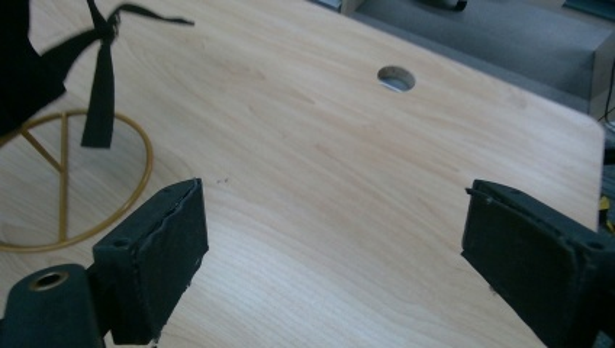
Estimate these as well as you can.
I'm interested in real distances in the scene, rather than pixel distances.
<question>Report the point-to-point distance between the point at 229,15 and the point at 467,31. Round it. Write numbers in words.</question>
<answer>one hundred fifty-six centimetres</answer>
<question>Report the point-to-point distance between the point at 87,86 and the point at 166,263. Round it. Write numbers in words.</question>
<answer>thirty-eight centimetres</answer>
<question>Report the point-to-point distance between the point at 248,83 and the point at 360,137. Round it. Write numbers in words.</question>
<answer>fifteen centimetres</answer>
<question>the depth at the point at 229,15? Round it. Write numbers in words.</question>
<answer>forty-six centimetres</answer>
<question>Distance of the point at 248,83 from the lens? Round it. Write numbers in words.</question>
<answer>thirty-eight centimetres</answer>
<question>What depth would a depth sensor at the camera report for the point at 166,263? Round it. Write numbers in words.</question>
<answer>seven centimetres</answer>
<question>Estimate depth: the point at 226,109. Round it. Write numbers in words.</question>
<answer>thirty-six centimetres</answer>
